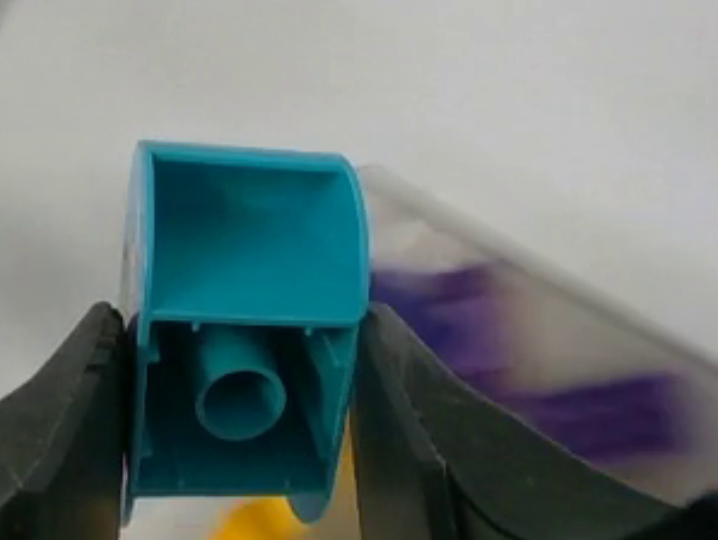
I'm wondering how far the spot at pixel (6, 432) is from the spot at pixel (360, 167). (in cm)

roughly 40.9cm

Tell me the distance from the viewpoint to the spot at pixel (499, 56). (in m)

roughly 0.463m

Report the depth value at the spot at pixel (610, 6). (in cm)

roughly 43.7cm

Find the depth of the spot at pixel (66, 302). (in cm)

roughly 59.6cm

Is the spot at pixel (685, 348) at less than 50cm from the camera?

yep

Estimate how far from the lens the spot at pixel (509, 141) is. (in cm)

roughly 44.8cm

